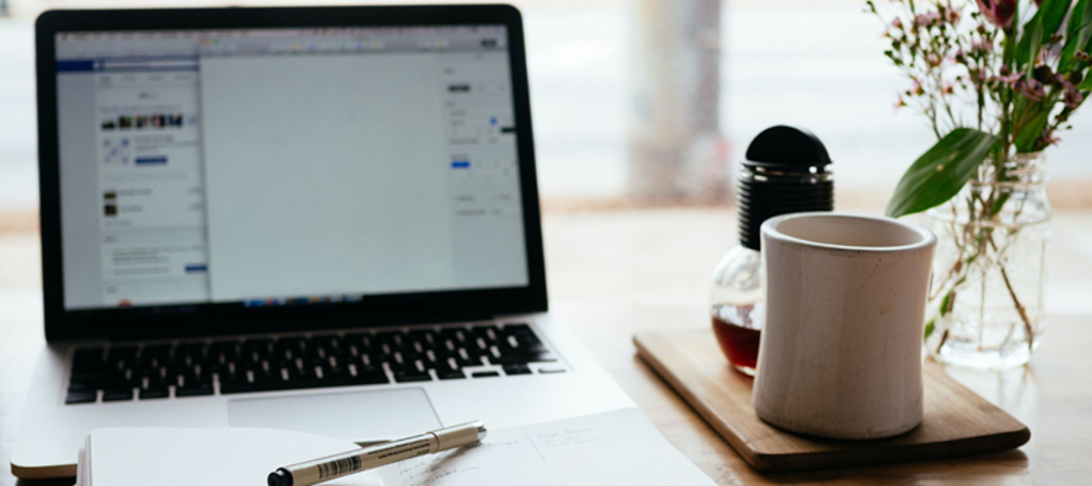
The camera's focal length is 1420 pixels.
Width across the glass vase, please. 65mm
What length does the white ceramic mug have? 109mm
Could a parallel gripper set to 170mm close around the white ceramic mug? Yes
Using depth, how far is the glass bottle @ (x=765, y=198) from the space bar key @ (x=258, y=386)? 295mm
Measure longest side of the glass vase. 123mm
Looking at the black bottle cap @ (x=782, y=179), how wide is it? 56mm
